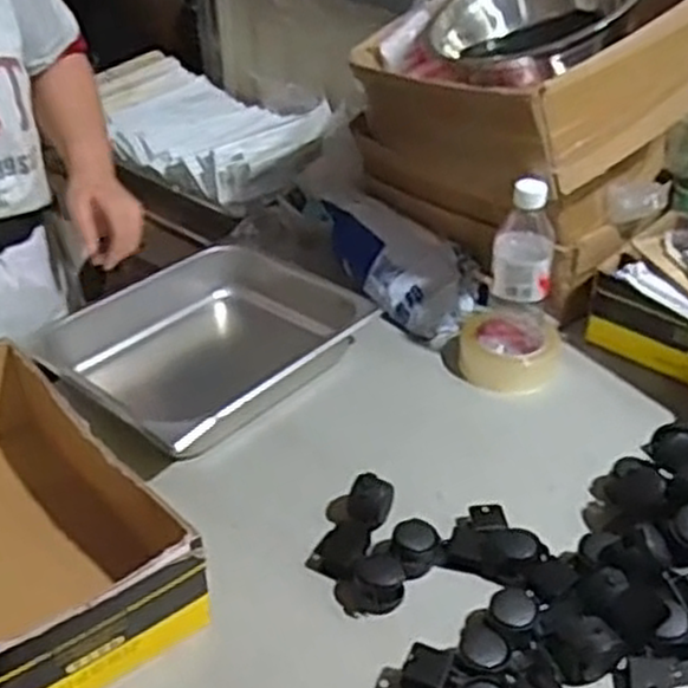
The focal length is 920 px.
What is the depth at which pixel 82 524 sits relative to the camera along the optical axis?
0.847m

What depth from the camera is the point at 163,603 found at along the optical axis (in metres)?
0.696

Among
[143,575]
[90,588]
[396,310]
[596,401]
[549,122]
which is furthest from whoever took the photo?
[396,310]

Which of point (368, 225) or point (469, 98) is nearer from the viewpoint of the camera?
point (469, 98)

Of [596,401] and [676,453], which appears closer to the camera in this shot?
[676,453]

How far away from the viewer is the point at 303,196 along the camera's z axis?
1.425m

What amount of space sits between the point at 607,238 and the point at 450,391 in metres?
0.258

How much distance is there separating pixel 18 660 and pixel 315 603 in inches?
9.73

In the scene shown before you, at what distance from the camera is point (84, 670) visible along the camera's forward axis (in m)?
0.682

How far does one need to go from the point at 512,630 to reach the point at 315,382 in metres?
0.374

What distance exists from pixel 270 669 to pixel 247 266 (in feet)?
1.846

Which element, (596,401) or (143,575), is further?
(596,401)

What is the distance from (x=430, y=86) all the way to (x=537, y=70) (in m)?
0.115

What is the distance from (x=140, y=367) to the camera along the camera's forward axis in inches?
45.89

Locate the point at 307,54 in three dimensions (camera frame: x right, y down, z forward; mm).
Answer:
(-60, -487, 1584)

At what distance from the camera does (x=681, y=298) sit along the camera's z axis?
3.190 feet

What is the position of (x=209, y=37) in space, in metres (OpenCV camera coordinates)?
(-0.251, -0.574, 1.764)

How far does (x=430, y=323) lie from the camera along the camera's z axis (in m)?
1.102

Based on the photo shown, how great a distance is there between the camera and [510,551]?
797 mm

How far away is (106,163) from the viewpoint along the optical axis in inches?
42.23

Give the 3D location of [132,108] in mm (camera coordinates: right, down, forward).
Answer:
(-366, -408, 1626)

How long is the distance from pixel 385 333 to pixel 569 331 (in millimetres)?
221

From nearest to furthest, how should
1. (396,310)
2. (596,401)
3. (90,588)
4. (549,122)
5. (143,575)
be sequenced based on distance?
1. (143,575)
2. (90,588)
3. (549,122)
4. (596,401)
5. (396,310)
